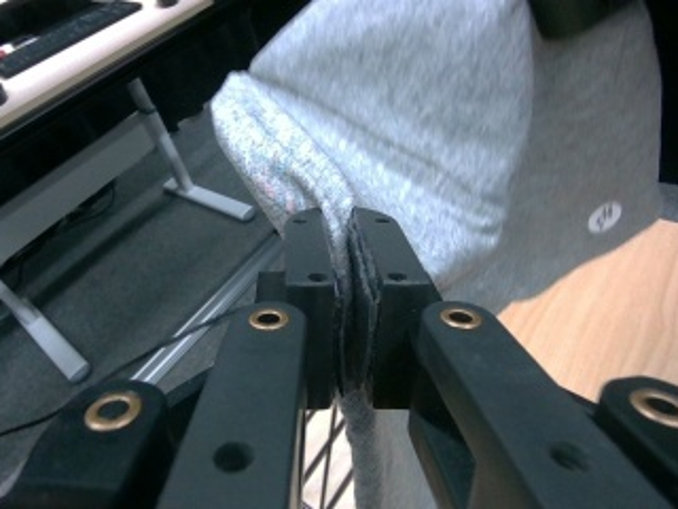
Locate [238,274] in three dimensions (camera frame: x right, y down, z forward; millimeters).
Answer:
(-330, 66, 1481)

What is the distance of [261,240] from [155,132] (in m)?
0.560

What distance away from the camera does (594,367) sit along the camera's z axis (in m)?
0.425

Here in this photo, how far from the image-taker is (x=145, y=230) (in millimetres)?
1736

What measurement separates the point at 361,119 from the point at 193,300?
4.467 feet

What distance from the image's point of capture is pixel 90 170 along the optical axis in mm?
1487

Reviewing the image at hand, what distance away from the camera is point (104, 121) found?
1.847 metres

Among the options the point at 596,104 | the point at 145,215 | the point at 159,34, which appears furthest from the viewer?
the point at 145,215

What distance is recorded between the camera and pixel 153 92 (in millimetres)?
2020

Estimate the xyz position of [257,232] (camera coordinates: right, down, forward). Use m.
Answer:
(-0.291, -0.078, 1.615)

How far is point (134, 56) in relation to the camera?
3.196 ft

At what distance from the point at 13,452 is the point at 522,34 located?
150.2cm

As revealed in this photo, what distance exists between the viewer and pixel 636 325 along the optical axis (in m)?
0.447

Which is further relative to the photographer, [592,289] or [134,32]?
[134,32]

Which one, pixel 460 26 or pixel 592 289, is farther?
pixel 592 289

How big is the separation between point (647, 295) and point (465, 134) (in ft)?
1.311

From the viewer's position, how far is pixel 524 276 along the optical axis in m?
0.205

